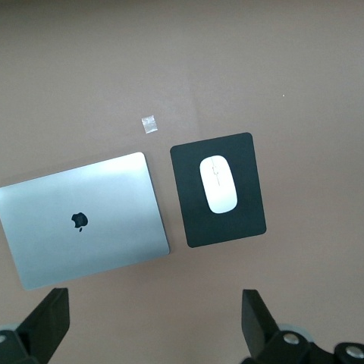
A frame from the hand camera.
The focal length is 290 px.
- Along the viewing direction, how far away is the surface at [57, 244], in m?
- Its depth is about 0.566m.
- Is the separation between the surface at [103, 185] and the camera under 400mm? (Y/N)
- N
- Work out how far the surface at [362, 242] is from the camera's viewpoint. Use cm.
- Depth: 61.2cm.
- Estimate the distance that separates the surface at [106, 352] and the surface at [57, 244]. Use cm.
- It comes to 25.7cm.
